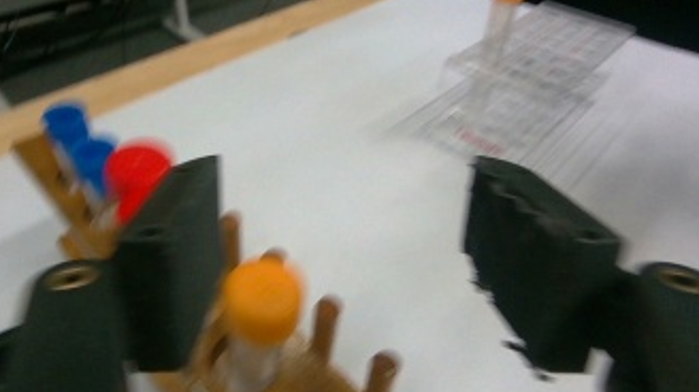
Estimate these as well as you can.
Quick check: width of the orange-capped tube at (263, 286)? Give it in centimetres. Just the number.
1.7
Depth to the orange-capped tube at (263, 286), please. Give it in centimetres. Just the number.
11.9
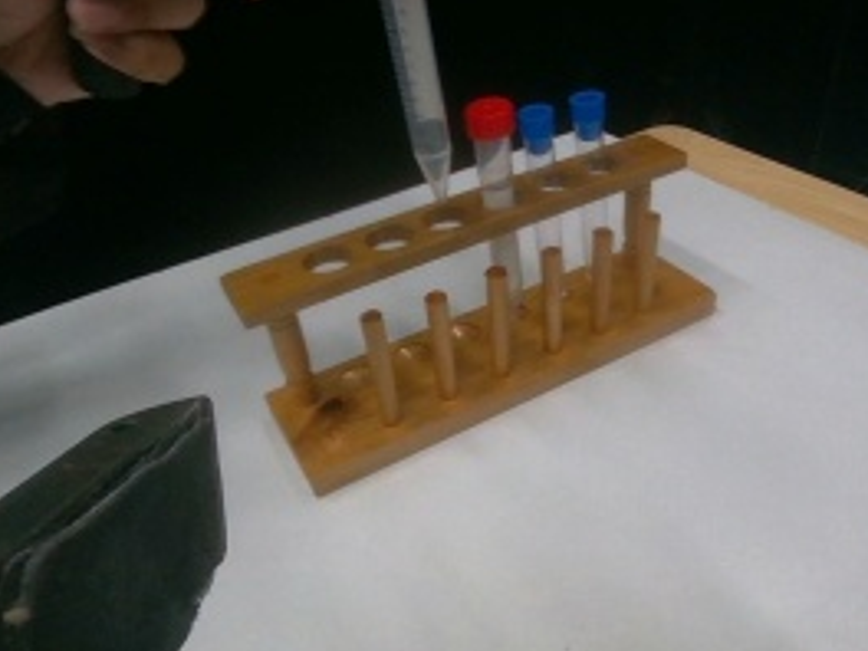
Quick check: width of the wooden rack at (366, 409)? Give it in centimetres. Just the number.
10.2
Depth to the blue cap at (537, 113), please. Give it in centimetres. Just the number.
33.4
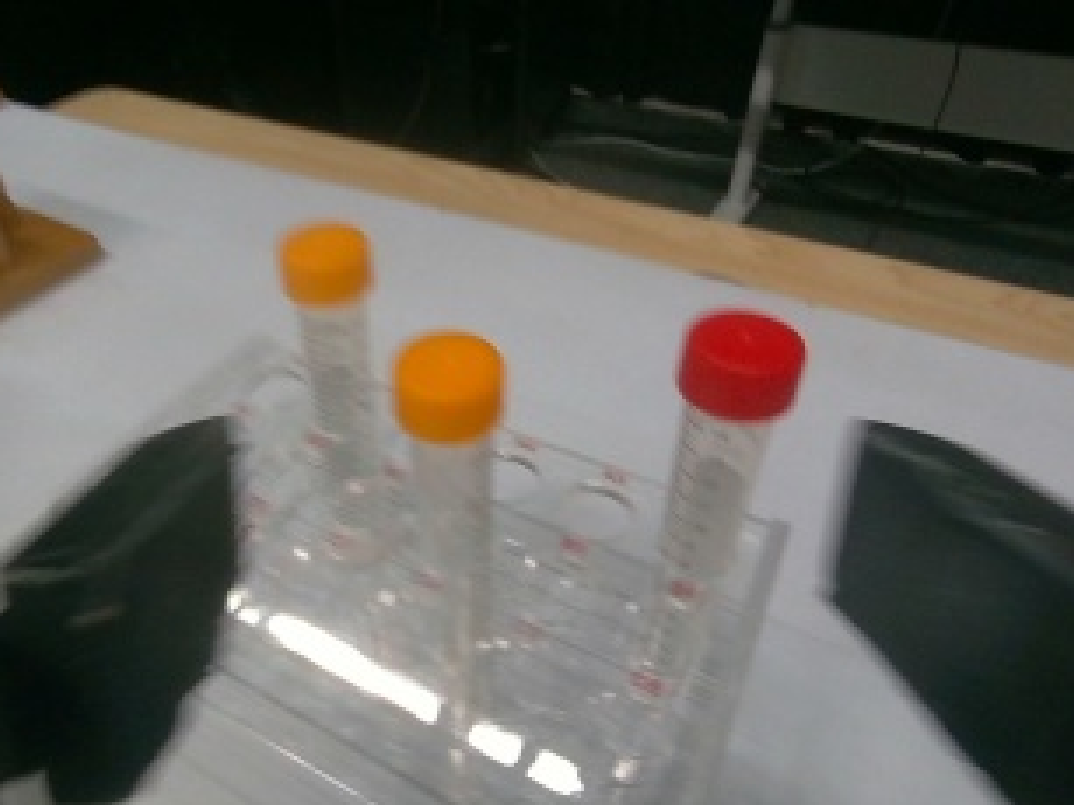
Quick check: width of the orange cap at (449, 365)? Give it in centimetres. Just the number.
1.8
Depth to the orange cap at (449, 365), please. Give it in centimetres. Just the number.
13.6
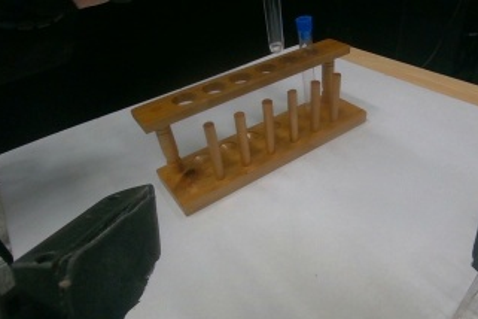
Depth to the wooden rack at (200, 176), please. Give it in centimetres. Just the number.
31.8
